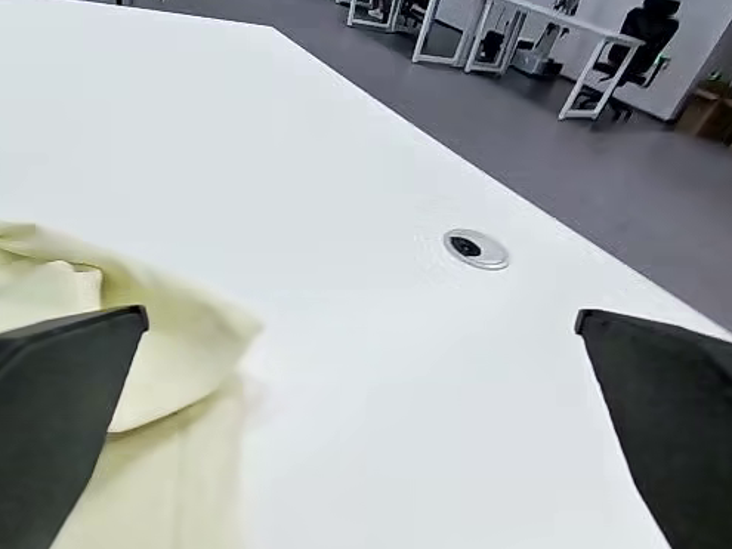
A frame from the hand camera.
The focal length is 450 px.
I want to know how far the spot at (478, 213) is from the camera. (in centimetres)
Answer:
I'd estimate 43.3 cm.
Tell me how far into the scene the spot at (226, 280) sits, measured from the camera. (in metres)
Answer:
Looks like 0.277 m.
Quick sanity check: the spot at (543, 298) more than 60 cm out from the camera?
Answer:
No
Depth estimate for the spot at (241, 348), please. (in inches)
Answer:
Maybe 8.6 in.
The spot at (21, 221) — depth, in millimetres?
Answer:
270 mm.
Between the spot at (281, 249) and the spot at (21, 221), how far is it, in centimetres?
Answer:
15.4 cm
